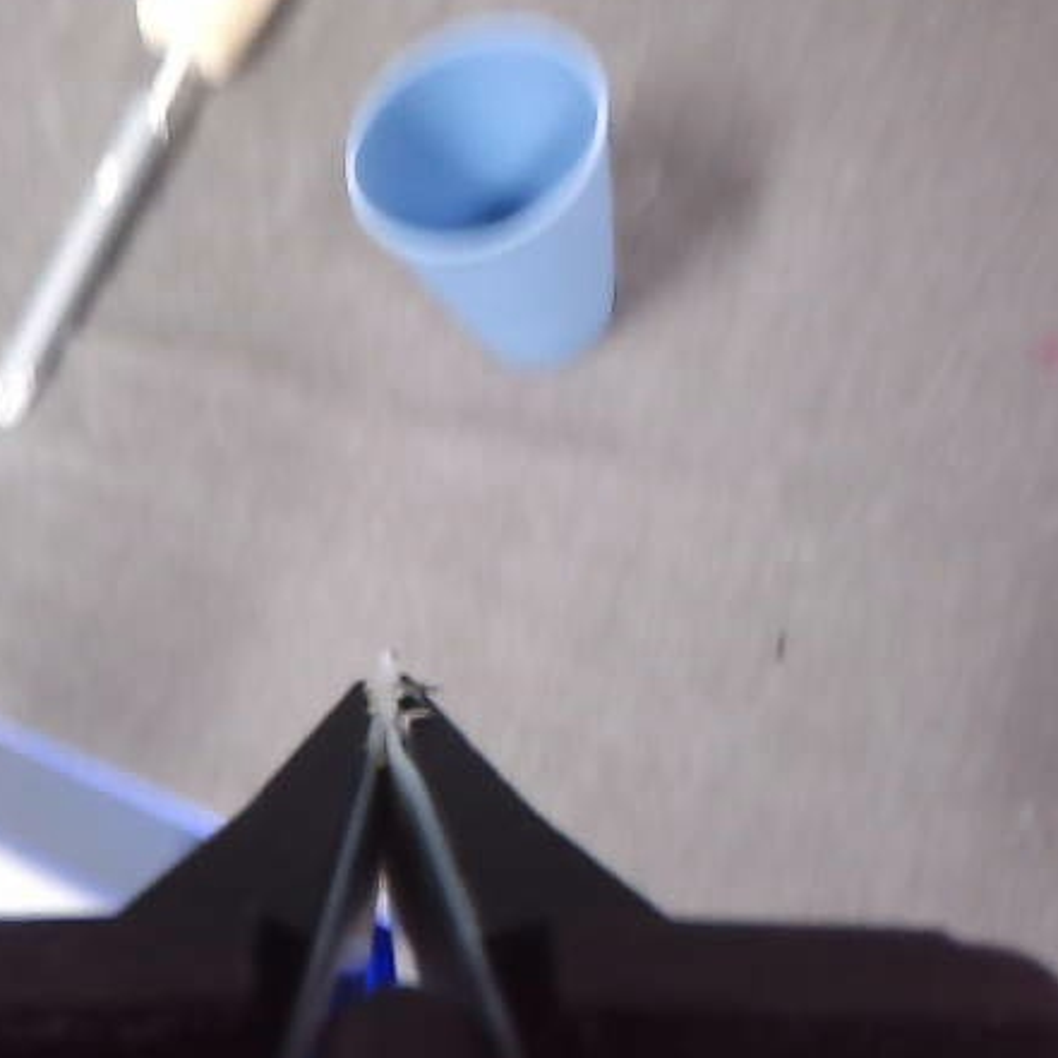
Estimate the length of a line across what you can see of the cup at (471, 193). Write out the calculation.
Real span: about 8.0 cm
Edge pixels: (351, 198), (610, 188)
Apparent span = sqrt((610 - 351)^2 + (198 - 188)^2) = 259 px
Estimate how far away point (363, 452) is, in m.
0.430
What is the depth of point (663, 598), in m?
0.372
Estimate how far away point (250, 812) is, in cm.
8.9
